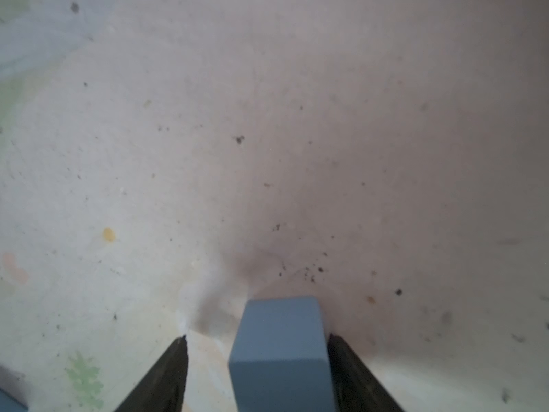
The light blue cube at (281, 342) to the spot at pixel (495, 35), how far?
4 in.
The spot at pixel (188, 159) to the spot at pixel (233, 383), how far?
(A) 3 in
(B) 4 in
A
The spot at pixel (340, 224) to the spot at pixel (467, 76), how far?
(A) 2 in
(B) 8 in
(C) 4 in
A
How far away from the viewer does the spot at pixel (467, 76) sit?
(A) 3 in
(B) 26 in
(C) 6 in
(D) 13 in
A
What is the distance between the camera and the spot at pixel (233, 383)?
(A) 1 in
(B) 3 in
B
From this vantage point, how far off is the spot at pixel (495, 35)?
3 in.
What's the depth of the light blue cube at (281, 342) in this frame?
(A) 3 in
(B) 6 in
A
